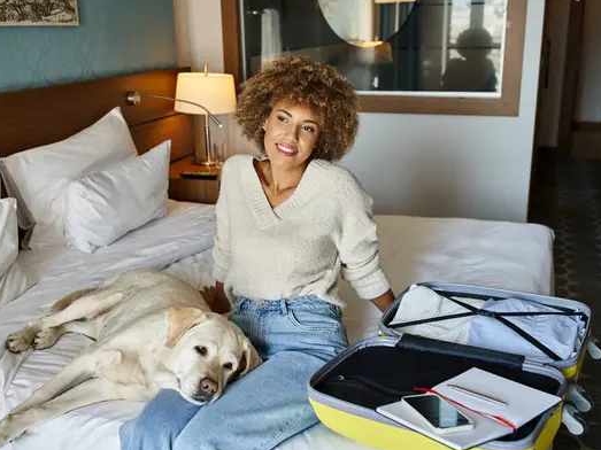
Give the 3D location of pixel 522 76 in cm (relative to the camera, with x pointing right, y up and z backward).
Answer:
(113, 76, -359)

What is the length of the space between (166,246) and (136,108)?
105 centimetres

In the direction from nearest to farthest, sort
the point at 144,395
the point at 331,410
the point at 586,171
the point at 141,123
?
the point at 331,410 < the point at 144,395 < the point at 141,123 < the point at 586,171

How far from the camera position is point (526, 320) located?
1.64 metres

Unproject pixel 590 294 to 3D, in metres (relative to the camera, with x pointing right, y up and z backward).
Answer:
(1.51, -0.36, -3.67)

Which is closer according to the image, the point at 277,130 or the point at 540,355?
the point at 540,355

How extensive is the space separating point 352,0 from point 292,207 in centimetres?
252

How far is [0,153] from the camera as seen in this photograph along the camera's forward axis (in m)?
2.55

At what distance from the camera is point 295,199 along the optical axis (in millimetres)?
1808

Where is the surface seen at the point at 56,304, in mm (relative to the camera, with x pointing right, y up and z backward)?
(-710, -233, -2044)

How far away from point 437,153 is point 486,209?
0.41 metres

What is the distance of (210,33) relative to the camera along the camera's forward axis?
408cm

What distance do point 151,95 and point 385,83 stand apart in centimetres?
138

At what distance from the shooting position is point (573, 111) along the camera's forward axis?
7.16 meters

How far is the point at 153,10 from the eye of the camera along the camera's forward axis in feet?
11.9

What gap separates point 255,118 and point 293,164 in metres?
0.22

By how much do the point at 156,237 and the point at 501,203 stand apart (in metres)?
2.02

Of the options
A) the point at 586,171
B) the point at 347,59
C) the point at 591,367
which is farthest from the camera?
the point at 586,171

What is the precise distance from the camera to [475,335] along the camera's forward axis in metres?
1.64

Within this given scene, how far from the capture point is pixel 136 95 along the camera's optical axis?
3.32 meters

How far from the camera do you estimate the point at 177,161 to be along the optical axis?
3831mm

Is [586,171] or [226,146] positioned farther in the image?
[586,171]

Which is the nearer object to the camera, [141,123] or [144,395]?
[144,395]
